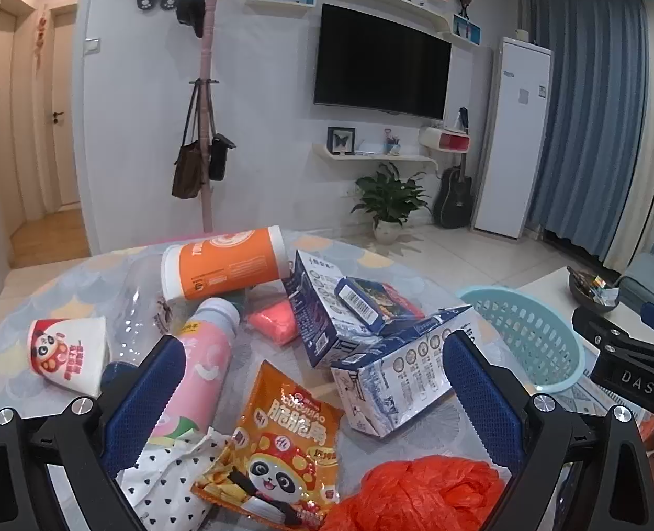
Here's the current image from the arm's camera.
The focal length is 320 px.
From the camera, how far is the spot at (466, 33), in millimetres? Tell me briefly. From the viewpoint of this photo, the spot at (466, 33) is 1897 millimetres away.
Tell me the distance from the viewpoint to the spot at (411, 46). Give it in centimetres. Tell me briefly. The spot at (411, 46) appears at a camera distance of 173.5 centimetres.
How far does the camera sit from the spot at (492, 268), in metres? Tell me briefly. The spot at (492, 268) has a depth from the camera of 2.050 metres.
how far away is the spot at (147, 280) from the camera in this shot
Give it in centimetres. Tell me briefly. In this image, the depth of the spot at (147, 280) is roughly 34.4 centimetres.
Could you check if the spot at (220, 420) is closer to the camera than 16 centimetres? No.
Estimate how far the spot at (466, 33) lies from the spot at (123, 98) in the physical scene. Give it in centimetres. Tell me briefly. The 3D distance between the spot at (123, 98) and the spot at (466, 33) comes to 248.3 centimetres.
